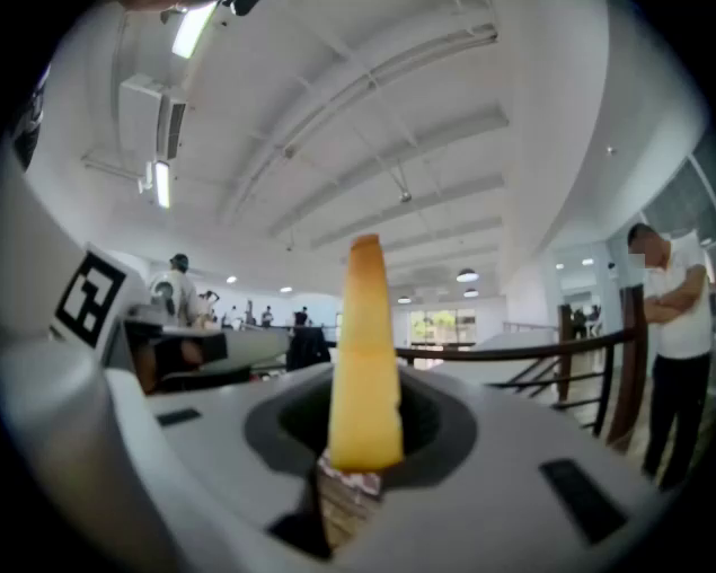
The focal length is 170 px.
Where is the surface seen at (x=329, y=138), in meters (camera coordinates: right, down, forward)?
(-0.413, -2.111, 1.935)

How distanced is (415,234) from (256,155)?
168.50 inches

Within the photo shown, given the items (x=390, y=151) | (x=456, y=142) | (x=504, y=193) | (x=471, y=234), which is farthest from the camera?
(x=471, y=234)

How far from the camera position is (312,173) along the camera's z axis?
2595mm

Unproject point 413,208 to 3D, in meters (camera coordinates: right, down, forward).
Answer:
(1.229, -1.748, 3.466)

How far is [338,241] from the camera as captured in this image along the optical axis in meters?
5.072

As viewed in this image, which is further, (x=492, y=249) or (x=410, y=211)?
(x=492, y=249)

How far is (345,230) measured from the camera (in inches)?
181.07

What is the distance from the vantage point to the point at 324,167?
8.180 feet

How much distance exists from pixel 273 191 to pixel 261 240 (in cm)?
204.2

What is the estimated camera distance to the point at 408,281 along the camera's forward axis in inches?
270.83

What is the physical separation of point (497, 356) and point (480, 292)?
598.4 centimetres

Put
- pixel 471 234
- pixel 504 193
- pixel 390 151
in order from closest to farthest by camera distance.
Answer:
1. pixel 390 151
2. pixel 504 193
3. pixel 471 234

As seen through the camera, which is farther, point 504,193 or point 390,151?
point 504,193

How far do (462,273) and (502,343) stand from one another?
2.340 meters

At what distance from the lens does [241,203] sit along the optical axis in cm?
277.2

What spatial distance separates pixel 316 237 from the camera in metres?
5.100

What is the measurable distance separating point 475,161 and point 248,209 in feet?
15.460

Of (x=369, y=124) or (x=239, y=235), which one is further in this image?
(x=239, y=235)

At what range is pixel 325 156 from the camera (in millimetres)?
2261

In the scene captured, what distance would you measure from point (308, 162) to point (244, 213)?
7.493ft

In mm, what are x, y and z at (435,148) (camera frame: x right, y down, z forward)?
(1056, -1887, 1796)

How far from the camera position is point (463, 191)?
275.1 centimetres
